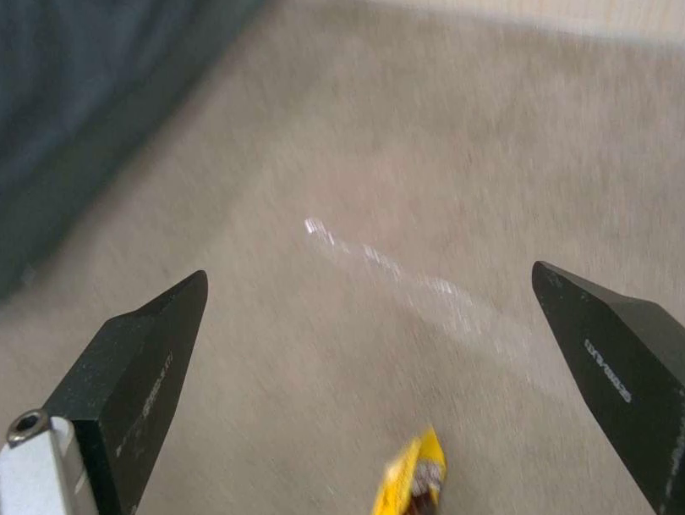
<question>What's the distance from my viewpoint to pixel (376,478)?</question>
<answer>About 0.389 meters from the camera.</answer>
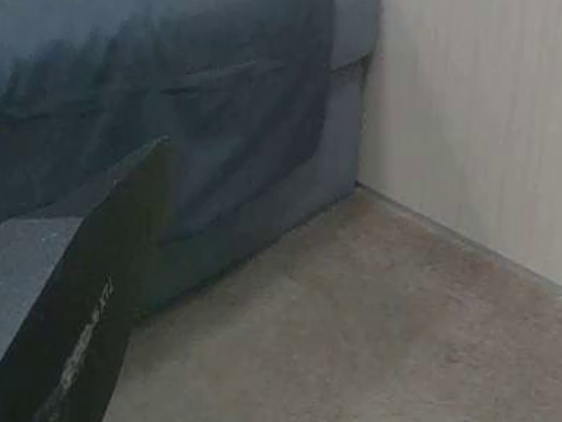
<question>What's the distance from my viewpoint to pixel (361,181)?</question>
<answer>About 1.108 meters from the camera.</answer>
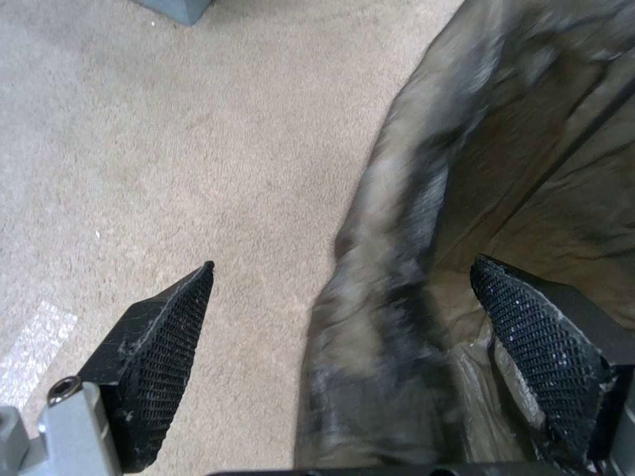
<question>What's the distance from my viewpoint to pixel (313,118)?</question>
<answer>About 0.446 meters from the camera.</answer>
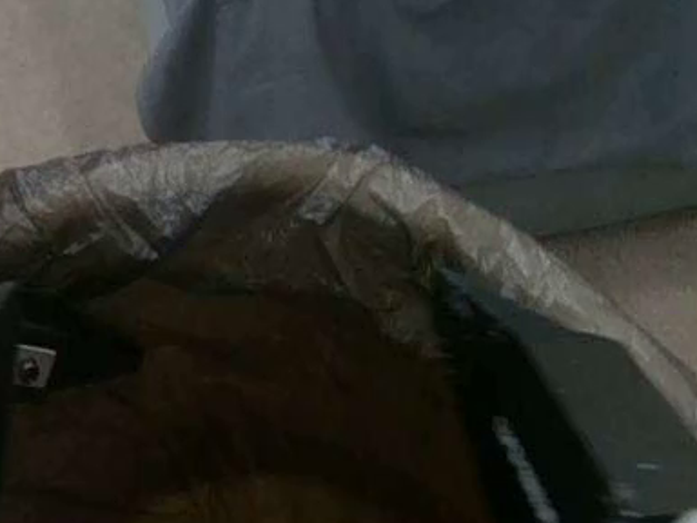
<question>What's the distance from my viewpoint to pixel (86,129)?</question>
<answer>About 0.920 meters from the camera.</answer>
